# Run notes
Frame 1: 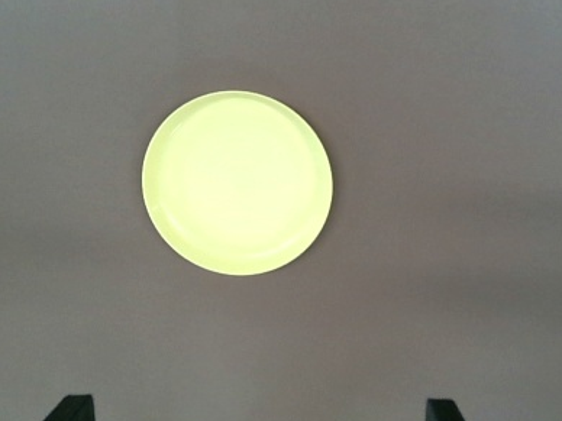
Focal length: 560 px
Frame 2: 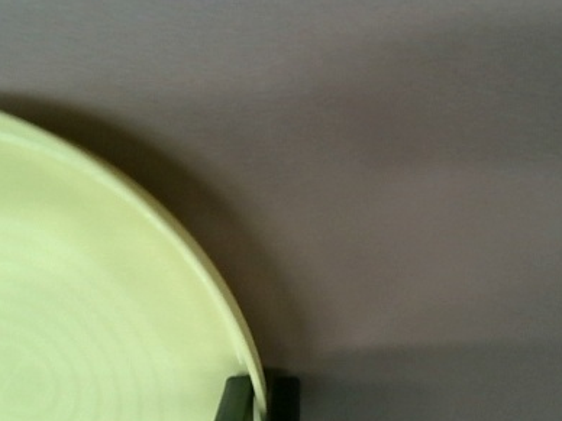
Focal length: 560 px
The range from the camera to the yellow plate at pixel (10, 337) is 174 mm.
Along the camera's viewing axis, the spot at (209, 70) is 141 mm out.
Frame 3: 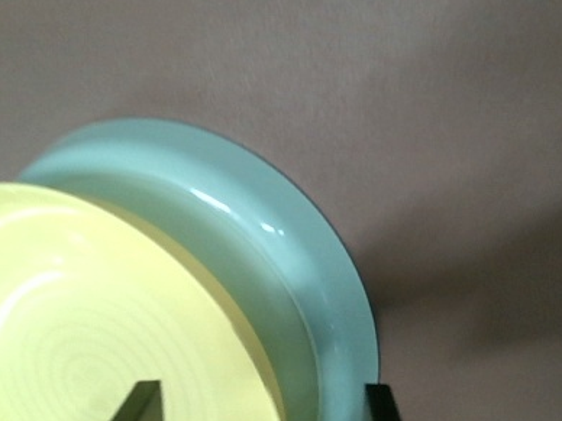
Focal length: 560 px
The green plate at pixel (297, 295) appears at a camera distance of 187 mm.
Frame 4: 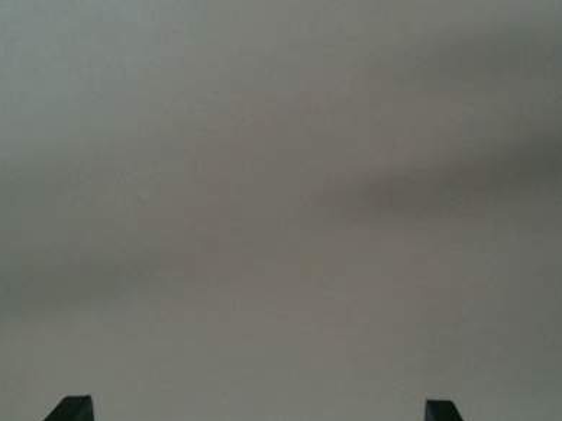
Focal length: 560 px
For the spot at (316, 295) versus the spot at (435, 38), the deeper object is the spot at (316, 295).
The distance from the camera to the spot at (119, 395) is 536 mm.
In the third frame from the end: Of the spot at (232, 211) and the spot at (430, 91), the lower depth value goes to the spot at (430, 91).
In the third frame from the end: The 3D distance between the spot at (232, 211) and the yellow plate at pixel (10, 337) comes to 82 mm.
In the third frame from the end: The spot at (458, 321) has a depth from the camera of 151 mm.
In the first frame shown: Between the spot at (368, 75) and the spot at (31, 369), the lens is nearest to the spot at (368, 75).
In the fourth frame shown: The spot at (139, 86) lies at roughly 432 mm from the camera.
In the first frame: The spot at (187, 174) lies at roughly 561 mm from the camera.
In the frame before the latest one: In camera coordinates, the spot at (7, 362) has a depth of 249 mm.
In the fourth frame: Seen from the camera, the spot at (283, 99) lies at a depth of 426 mm.
